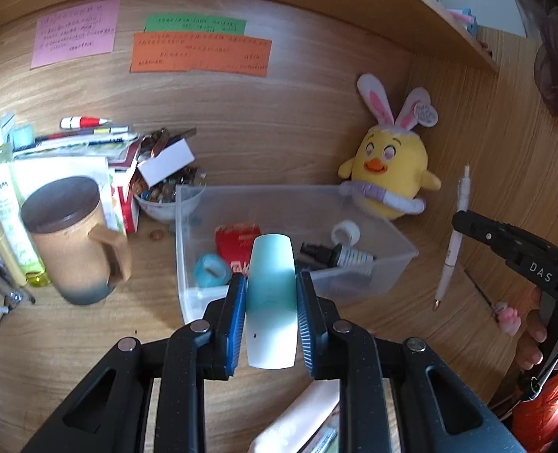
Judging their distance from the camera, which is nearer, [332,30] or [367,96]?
[332,30]

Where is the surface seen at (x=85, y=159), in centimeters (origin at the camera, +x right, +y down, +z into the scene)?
(-19.1, -6.5, 17.9)

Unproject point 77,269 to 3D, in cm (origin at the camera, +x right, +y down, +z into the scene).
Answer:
(-18.2, 4.1, 16.4)

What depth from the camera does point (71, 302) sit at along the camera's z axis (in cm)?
18.1

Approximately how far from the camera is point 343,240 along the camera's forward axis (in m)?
0.351

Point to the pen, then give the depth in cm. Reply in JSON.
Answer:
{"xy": [453, 240], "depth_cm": 17.9}

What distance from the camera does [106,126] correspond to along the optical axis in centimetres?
25.1

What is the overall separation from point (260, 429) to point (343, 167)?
0.466 m

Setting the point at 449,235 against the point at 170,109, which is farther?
the point at 449,235

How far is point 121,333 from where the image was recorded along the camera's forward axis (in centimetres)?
18.6

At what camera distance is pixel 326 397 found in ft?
0.536

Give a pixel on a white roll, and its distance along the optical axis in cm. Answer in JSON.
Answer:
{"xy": [346, 234], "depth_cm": 34.3}

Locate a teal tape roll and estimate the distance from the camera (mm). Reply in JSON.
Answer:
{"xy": [211, 270], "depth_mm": 246}

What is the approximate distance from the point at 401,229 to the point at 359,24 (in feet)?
1.300

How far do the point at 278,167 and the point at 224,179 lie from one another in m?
0.101

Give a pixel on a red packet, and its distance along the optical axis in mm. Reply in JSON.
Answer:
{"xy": [235, 242], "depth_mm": 286}

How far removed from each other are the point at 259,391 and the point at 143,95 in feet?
1.277

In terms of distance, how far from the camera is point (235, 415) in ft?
0.503

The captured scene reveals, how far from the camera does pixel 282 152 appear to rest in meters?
0.429

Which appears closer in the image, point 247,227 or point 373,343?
point 373,343

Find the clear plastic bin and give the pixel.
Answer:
(400, 246)

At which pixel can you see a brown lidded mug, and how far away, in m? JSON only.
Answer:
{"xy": [73, 240], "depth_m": 0.152}

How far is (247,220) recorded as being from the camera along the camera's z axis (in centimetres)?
33.5
